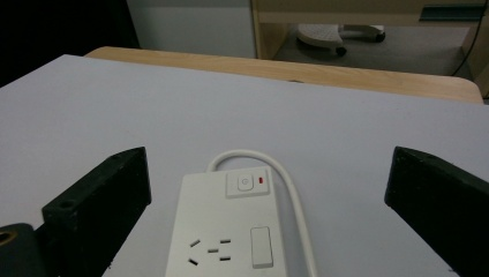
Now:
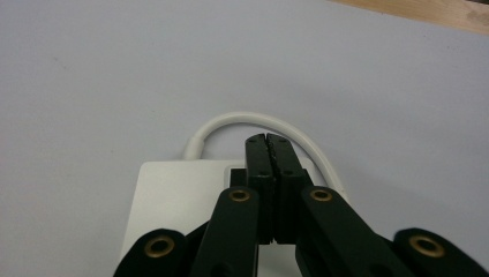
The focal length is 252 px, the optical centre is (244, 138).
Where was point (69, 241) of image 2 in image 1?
[145, 223]
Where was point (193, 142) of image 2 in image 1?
[210, 167]
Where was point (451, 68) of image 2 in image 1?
[367, 113]
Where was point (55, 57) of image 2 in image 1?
[127, 129]
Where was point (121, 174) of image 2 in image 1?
[170, 188]
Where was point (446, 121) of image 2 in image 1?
[361, 144]
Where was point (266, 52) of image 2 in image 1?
[253, 115]
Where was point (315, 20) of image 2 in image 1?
[284, 93]
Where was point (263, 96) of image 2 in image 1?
[251, 140]
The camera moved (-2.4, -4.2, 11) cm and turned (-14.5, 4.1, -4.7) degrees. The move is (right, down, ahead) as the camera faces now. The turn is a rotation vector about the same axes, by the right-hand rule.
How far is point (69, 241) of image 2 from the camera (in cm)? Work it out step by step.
Match in image 1: (145, 223)
Lens distortion: small
Without the rotation = (145, 223) rotated by (14.5, -4.1, 4.7) degrees = (125, 149)
Parallax in y = 149 - 241 = -92 px
Pixels from centre = 149 - 138 = 11 px
Depth = (focal length * move down - pixels from centre * move ahead) / parallax = (252 * (-4.2) - 11 * 11) / (-92) = (-1058.4 - 121) / (-92) = -1179.4 / (-92) = 12.8 cm
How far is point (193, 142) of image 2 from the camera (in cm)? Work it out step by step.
Match in image 1: (210, 167)
Lens distortion: small
Without the rotation = (210, 167) rotated by (14.5, -4.1, 4.7) degrees = (191, 99)
Parallax in y = 99 - 142 = -43 px
Pixels from centre = 99 - 138 = -39 px
Depth = (focal length * move down - pixels from centre * move ahead) / parallax = (252 * (-4.2) - (-39) * 11) / (-43) = (-1058.4 - (-429)) / (-43) = -629.4 / (-43) = 14.6 cm
